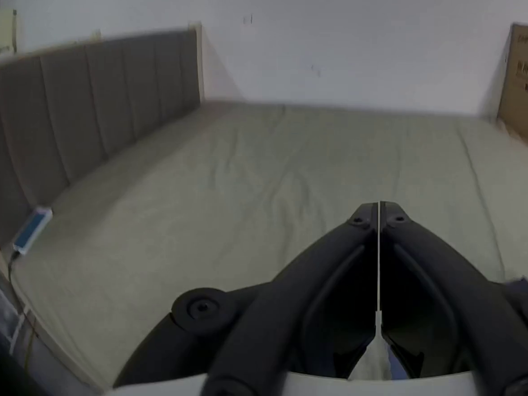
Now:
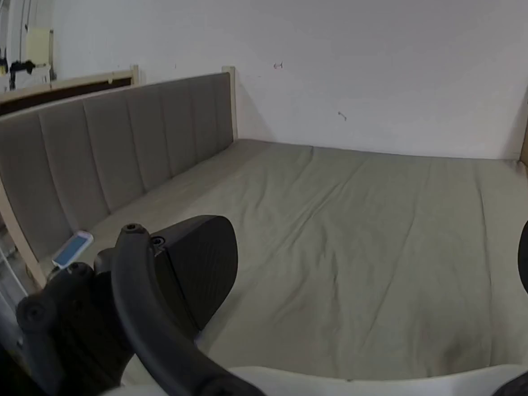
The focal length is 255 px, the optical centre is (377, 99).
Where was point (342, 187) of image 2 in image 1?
[319, 140]
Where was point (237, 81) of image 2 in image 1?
[204, 39]
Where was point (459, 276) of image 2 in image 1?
[458, 223]
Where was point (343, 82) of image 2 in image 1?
[317, 34]
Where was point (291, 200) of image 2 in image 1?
[266, 155]
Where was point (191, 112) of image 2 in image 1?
[155, 69]
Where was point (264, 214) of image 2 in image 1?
[237, 170]
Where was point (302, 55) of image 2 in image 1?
[274, 7]
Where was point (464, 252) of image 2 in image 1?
[458, 200]
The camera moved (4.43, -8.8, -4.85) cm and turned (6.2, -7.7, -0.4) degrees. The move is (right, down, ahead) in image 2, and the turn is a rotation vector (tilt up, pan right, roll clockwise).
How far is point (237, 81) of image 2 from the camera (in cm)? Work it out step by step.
Match in image 1: (204, 39)
Lens distortion: too large to triangulate
Depth ≈ 121.1 cm
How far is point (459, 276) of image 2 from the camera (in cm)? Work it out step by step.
Match in image 1: (458, 223)
Lens distortion: too large to triangulate
Depth ≈ 46.7 cm
